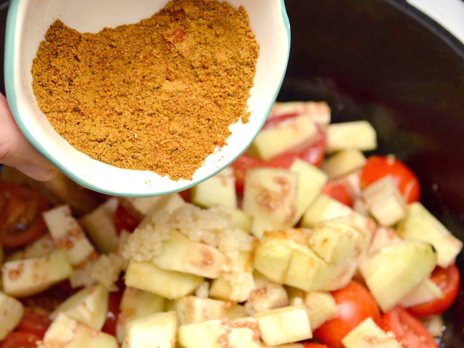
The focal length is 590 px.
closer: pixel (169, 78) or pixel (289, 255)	pixel (169, 78)
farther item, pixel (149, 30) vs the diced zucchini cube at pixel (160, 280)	the diced zucchini cube at pixel (160, 280)
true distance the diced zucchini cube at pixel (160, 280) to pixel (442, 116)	13.4 cm
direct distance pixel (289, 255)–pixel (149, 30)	9.4 cm
